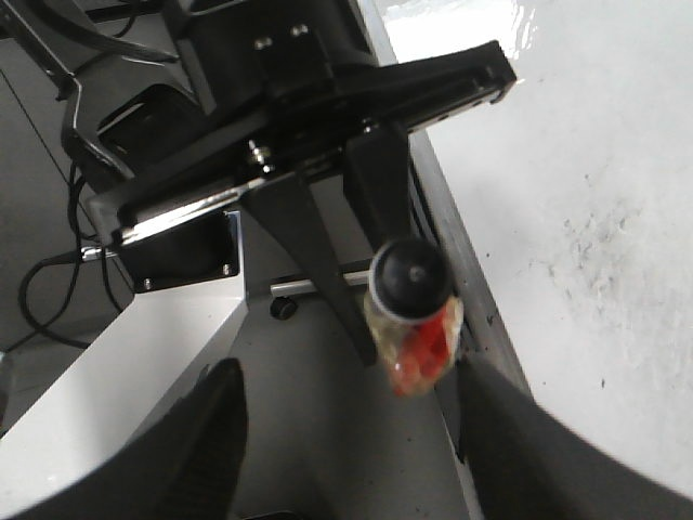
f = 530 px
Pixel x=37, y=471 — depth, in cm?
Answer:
44.6 cm.
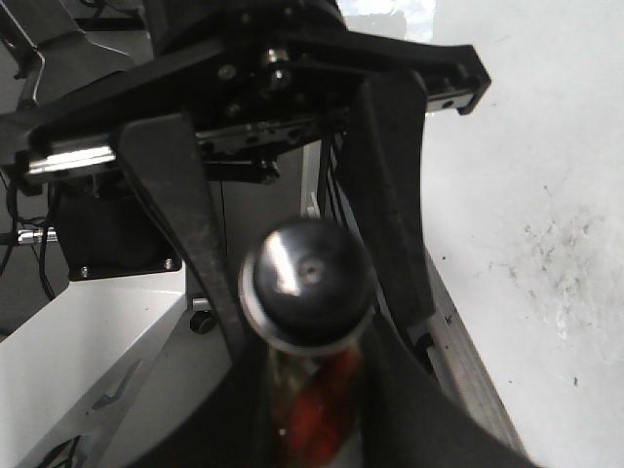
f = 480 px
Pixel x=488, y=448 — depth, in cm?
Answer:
6.2 cm.
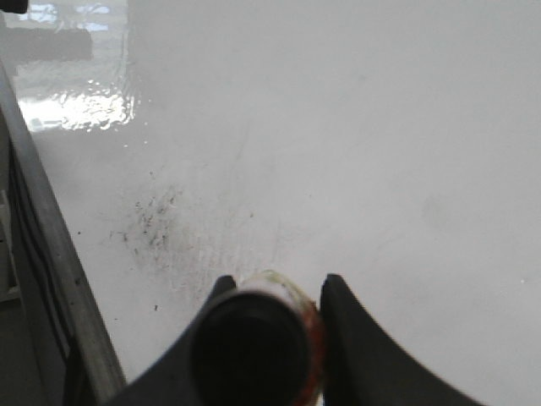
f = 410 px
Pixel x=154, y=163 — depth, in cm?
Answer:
34.3 cm.
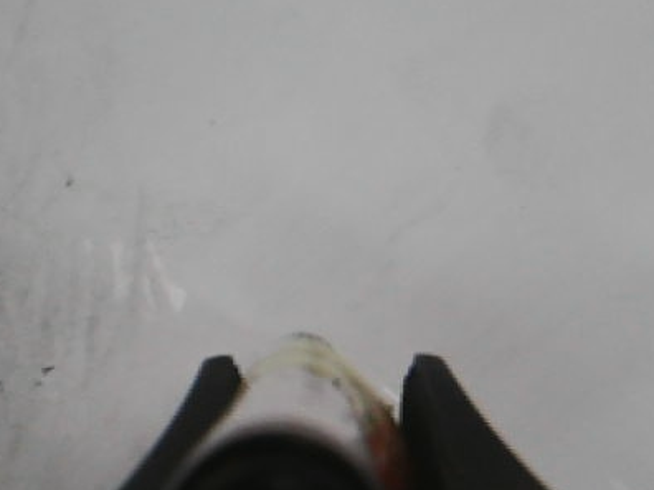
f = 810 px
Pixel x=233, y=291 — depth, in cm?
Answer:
19.6 cm.
